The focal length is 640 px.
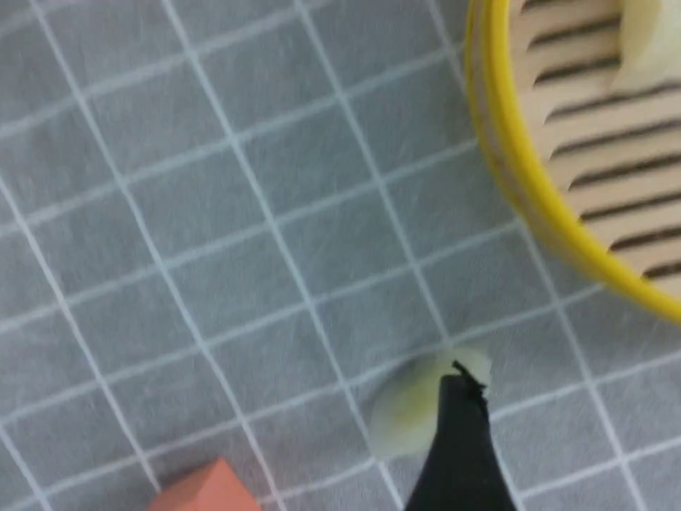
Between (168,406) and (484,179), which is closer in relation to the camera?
(484,179)

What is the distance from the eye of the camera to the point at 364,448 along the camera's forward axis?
277mm

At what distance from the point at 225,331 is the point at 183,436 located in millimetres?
52

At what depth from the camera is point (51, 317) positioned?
28.1 cm

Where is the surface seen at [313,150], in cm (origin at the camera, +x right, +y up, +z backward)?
(-1.1, 4.3, -26.3)

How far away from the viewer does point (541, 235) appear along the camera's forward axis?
0.798ft

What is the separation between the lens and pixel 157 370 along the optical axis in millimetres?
280

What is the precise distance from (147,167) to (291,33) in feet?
0.262

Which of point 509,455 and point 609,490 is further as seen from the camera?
point 609,490

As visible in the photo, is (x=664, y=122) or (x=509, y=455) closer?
(x=509, y=455)

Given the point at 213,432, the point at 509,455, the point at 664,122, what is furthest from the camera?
the point at 213,432

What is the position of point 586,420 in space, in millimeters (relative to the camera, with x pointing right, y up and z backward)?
(105, -70, -268)

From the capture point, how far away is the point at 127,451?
0.288 m

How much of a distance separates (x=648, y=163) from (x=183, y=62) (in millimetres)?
184

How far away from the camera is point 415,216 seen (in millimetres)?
262

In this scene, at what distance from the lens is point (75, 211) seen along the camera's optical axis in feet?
0.899

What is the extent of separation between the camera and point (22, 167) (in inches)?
10.78

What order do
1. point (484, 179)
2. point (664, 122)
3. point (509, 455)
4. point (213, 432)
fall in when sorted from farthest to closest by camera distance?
point (213, 432)
point (484, 179)
point (664, 122)
point (509, 455)

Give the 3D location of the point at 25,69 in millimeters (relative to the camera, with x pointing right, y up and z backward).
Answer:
(-127, 75, -269)

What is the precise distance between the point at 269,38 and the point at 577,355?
0.181m

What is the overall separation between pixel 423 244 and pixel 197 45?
0.122 m

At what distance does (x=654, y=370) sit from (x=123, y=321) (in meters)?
0.224

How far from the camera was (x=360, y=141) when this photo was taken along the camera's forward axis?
0.855ft
